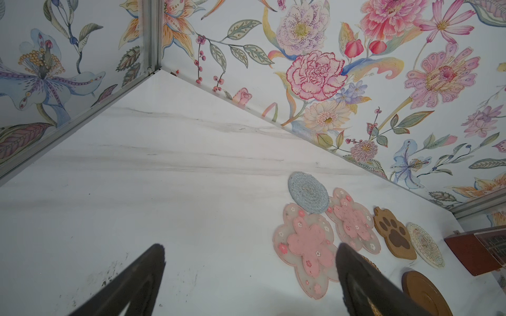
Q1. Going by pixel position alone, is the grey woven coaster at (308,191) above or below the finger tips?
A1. Above.

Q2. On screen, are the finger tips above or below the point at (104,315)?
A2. Above.

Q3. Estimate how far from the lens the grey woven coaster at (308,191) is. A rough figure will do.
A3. 43 cm.

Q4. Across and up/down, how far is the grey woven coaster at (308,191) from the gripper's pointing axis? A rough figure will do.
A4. 14 cm to the right / 18 cm down.

